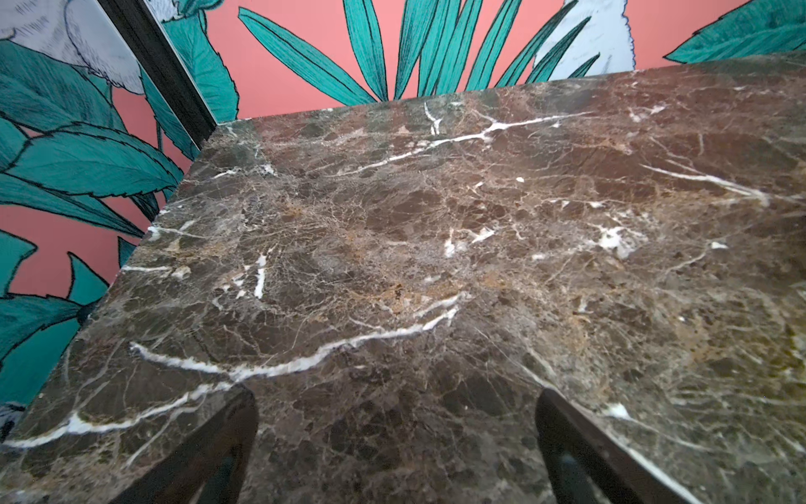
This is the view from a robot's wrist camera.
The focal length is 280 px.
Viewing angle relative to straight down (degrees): 39 deg
